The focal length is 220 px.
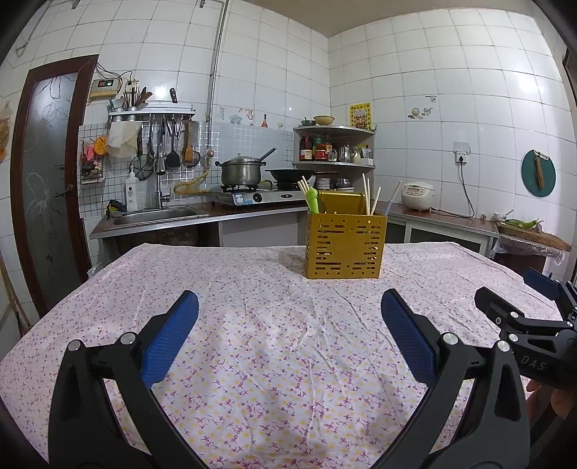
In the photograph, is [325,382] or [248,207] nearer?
[325,382]

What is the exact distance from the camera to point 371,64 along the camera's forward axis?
1660mm

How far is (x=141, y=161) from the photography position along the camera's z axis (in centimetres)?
114.8

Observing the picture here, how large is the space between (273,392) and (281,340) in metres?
0.082

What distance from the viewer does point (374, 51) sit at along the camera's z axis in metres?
1.585

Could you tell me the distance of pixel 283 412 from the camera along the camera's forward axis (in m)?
0.151

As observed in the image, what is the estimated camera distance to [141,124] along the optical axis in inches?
40.20

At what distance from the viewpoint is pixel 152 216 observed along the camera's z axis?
1.019 m

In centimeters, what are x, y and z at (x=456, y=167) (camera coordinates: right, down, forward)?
(130.8, -48.9, 132.1)

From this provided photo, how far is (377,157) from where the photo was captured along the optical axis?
6.125ft

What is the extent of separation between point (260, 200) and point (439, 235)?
1048 millimetres

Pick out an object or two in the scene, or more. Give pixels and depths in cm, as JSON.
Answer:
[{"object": "yellow perforated plastic utensil caddy", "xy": [346, 245], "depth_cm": 41.6}, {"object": "green plastic-handled utensil", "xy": [312, 201], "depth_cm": 39.3}, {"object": "pink floral tablecloth", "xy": [273, 324], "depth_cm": 28.5}]

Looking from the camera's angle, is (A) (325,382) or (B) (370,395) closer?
(B) (370,395)

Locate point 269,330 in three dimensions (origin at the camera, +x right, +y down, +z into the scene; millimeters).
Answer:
(-25, 132, 270)

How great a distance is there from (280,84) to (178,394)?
7.066 ft

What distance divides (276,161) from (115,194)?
4.328 ft

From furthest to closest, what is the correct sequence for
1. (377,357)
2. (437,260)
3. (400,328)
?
(437,260)
(377,357)
(400,328)

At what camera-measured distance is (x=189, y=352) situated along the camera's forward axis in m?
0.213
